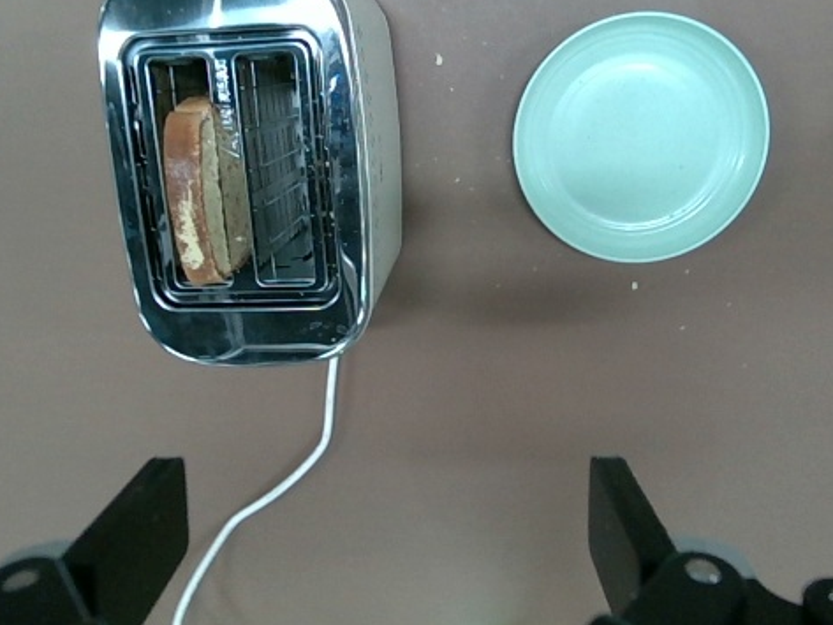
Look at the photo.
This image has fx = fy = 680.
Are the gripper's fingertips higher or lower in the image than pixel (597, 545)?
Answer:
higher
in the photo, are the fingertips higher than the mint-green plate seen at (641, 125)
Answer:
no
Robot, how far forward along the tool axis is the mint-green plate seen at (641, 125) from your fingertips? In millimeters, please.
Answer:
~399 mm
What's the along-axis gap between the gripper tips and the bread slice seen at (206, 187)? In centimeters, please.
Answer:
~21.1 cm
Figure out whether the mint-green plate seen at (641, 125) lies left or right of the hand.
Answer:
right
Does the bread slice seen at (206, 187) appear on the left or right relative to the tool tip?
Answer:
left
